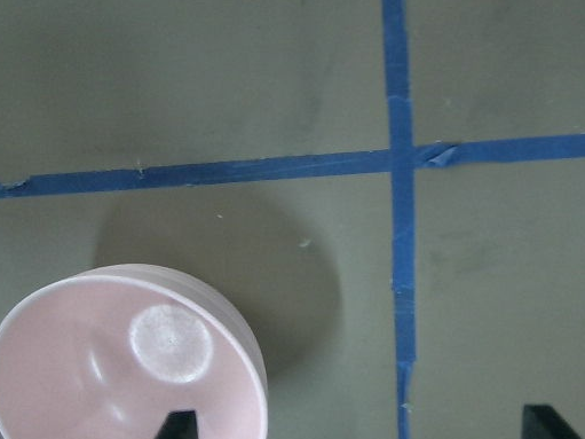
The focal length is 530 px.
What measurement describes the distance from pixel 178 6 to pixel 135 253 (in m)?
0.114

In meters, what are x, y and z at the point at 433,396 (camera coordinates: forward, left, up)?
(0.261, -0.070, -0.088)

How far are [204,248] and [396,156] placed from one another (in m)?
0.099

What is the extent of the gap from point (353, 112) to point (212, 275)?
0.335 feet

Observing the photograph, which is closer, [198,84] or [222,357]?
[198,84]

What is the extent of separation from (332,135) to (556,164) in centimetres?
9.6

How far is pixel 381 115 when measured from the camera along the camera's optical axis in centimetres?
22.5

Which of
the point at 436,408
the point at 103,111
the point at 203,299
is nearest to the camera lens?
the point at 203,299

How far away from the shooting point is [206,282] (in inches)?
10.20

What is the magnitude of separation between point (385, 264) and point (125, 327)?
0.443 ft

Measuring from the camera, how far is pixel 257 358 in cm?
22.8

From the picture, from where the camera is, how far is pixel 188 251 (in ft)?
0.839

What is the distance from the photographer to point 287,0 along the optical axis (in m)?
0.217

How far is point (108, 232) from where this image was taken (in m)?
0.258

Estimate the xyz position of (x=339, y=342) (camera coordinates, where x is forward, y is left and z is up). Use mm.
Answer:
(259, -23, -60)

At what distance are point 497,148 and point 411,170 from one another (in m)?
0.037

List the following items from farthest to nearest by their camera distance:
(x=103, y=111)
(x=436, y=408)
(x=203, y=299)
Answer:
(x=436, y=408)
(x=103, y=111)
(x=203, y=299)

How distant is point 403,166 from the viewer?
23.0cm

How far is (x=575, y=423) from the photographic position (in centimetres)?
25.5

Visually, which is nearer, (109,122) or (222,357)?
(109,122)

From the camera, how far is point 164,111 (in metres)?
0.237

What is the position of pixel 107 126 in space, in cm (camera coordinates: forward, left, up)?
(24.3, 8.3, 4.1)

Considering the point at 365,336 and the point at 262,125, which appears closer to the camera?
the point at 262,125
